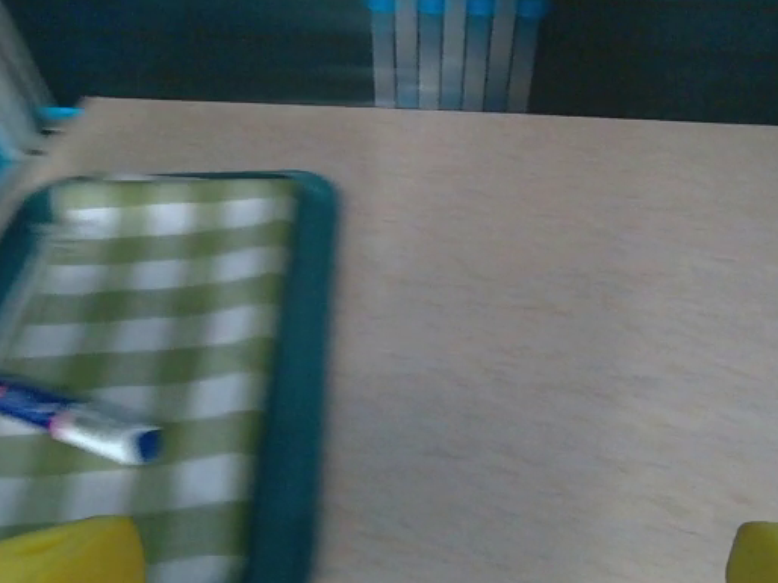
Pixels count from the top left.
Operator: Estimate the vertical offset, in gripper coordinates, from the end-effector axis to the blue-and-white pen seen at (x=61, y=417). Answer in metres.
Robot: down: 0.089 metres
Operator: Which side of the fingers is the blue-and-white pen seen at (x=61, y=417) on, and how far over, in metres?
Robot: left: 0.178 metres
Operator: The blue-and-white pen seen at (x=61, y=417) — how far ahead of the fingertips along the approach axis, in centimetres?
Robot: 16.1 centimetres
